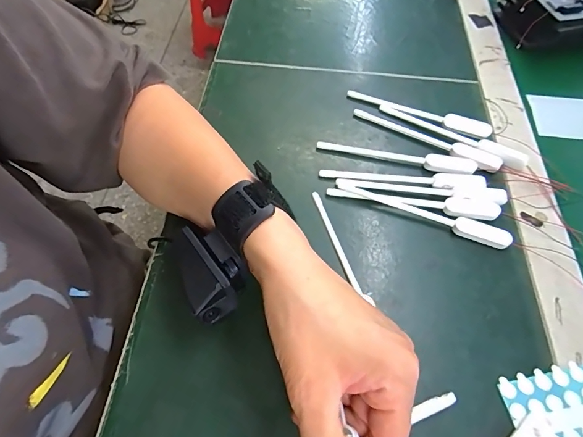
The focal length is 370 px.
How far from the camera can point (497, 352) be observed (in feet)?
0.866

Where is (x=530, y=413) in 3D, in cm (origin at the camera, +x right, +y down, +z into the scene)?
(15.6, 12.8, 24.4)

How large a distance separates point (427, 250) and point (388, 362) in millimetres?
146

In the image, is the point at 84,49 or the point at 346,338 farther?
the point at 84,49

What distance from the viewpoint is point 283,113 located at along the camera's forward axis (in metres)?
0.381

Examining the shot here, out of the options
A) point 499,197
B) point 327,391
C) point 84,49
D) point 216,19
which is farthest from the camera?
point 216,19

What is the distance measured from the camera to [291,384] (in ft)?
0.607

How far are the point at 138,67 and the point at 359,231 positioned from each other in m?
0.221

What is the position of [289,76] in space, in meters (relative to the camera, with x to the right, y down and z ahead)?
(-0.002, -0.160, 0.413)

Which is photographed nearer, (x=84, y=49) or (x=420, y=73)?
(x=84, y=49)

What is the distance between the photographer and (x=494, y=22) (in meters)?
0.472

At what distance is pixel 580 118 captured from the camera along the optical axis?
0.428 meters

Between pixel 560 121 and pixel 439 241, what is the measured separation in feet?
0.861

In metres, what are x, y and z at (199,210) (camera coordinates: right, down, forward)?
(-0.066, -0.005, 0.261)

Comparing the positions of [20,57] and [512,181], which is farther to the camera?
[512,181]

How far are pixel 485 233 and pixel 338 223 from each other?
120mm

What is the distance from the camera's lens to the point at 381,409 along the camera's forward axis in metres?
0.186

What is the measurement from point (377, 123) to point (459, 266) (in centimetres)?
16.2

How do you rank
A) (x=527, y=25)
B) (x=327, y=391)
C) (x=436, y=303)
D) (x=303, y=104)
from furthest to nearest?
(x=527, y=25), (x=303, y=104), (x=436, y=303), (x=327, y=391)

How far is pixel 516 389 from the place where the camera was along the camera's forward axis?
25.2cm

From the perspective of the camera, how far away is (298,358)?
18.5 centimetres

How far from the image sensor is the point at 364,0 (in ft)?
1.597

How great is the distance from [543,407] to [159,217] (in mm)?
1079
